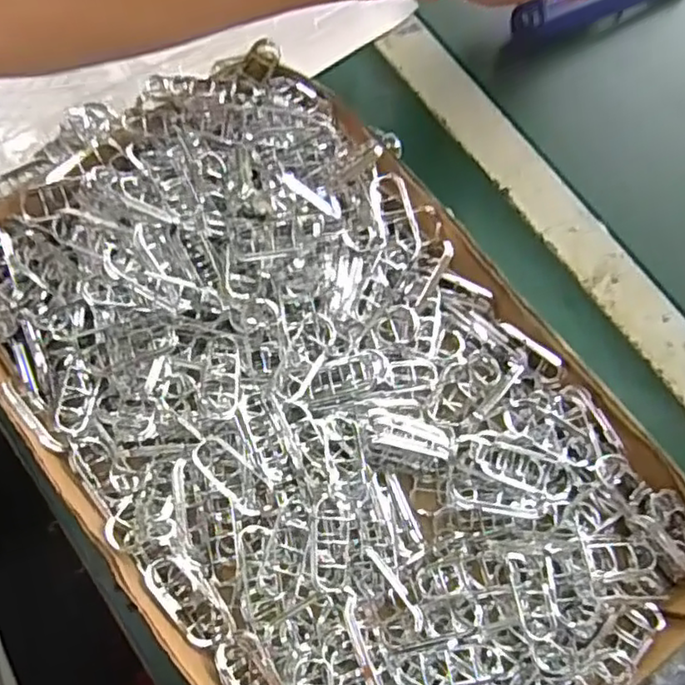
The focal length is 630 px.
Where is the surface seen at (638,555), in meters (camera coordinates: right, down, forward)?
(0.168, 0.122, 0.348)

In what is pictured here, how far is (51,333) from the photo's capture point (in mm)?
362

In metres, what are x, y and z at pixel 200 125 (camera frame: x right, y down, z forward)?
(-0.087, -0.126, 0.409)

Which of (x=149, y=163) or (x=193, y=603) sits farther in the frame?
(x=149, y=163)

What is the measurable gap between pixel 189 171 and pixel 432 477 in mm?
228

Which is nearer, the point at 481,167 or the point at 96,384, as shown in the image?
the point at 96,384

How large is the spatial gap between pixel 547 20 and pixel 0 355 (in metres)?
0.431

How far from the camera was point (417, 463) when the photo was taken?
0.351 m

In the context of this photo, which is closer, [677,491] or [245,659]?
[245,659]

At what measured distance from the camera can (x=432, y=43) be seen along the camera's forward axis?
1.627 feet

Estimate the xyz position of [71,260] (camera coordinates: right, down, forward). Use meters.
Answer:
(-0.155, -0.044, 0.370)

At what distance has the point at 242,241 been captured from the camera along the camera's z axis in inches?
14.83

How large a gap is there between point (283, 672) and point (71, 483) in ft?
0.486

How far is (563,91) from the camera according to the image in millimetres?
536

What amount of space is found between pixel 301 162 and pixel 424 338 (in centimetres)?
12.7

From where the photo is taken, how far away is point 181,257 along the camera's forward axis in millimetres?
379

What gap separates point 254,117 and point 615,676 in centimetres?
37.3

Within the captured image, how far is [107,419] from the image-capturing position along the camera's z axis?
1.154ft

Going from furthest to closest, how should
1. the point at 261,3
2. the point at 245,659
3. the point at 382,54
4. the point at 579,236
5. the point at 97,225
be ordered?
the point at 382,54, the point at 579,236, the point at 97,225, the point at 261,3, the point at 245,659

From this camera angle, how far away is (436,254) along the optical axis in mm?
393

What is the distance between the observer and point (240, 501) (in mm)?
331

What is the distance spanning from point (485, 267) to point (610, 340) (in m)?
0.105

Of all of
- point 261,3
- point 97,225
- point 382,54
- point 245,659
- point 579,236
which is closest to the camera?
point 245,659
